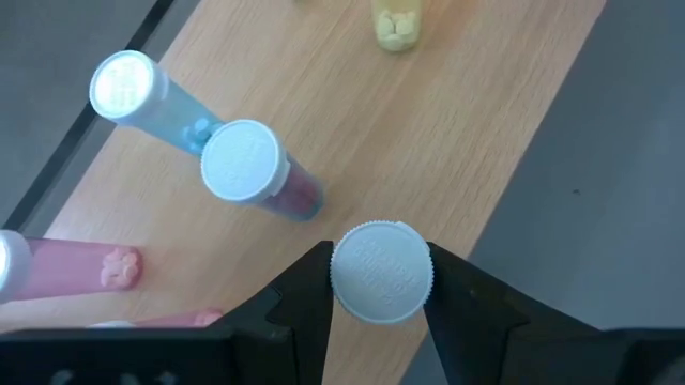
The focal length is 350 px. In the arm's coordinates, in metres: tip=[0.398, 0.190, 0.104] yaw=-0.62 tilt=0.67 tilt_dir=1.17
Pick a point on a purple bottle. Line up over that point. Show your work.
Purple bottle: at (257, 169)
Spot straight below the gripper: (377, 256)
Offset right in the image ~ -0.034 m
Offset up in the image ~ 0.025 m
Image right, in the arm's axes = (cos(yaw), sin(yaw)) = (cos(-0.62), sin(-0.62)) = (0.814, -0.581)
Image up, in the arm's axes = (-sin(yaw), cos(yaw)) = (0.581, 0.814)
Move = offset right * image right + offset up * image up = -0.034 * (0.814, -0.581) + 0.025 * (0.581, 0.814) = (-0.013, 0.040) m
Target = tip + move = (0.398, 0.190) + (-0.013, 0.040) = (0.385, 0.230) m
Length of the move = sqrt((-0.013)**2 + 0.040**2) = 0.042 m
Already lined up (within 0.02 m)? 0.042 >= 0.02, so no
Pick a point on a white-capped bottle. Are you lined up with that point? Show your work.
White-capped bottle: at (381, 271)
Spot straight below the gripper: (377, 256)
Offset right in the image ~ 0.003 m
Offset up in the image ~ -0.006 m
Image right, in the arm's axes = (cos(yaw), sin(yaw)) = (cos(-0.62), sin(-0.62)) = (0.814, -0.581)
Image up, in the arm's axes = (-sin(yaw), cos(yaw)) = (0.581, 0.814)
Move = offset right * image right + offset up * image up = 0.003 * (0.814, -0.581) + (-0.006) * (0.581, 0.814) = (-0.001, -0.007) m
Target = tip + move = (0.398, 0.190) + (-0.001, -0.007) = (0.397, 0.183) m
Length of the move = sqrt((-0.001)**2 + (-0.007)**2) = 0.007 m
Lined up (within 0.02 m)? 0.007 < 0.02, so yes
